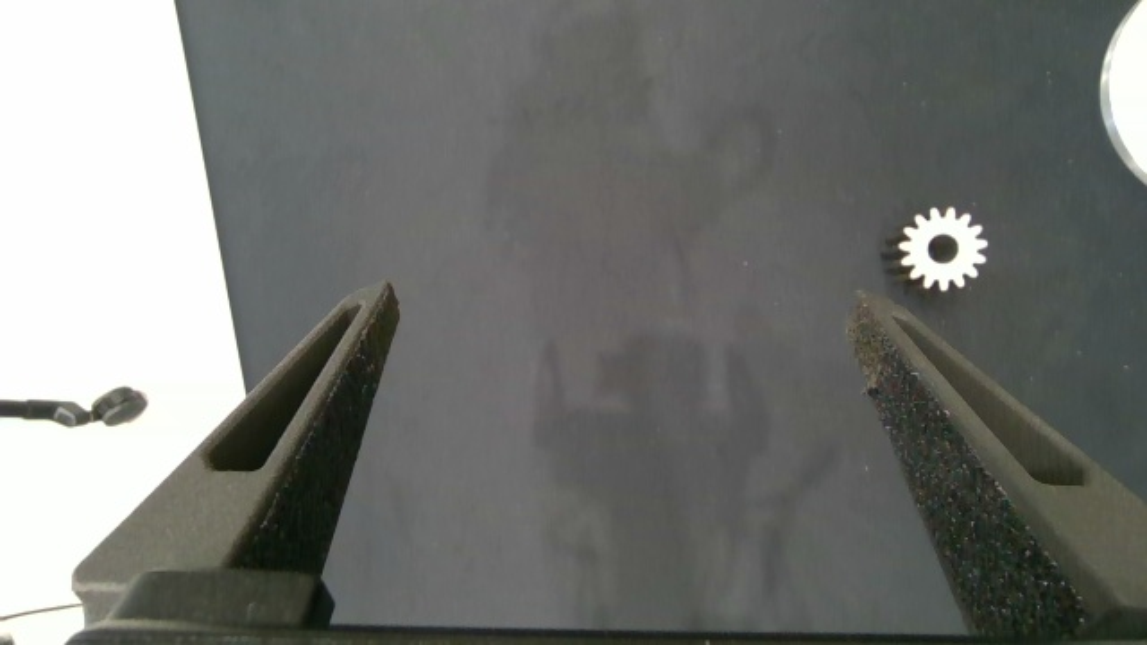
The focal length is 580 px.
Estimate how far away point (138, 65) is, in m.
0.379
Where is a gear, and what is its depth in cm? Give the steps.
Position in the image: (941, 244)
Endpoints: (900, 249), (981, 249)
Size in the image = 981 - 900 = 81 px
Actual size: about 4.0 cm
Depth = focal length * actual size / size in the image = 580 * 4.0 / 81 = 28.6 cm
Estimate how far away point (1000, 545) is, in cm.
7.8
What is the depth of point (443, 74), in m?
0.355
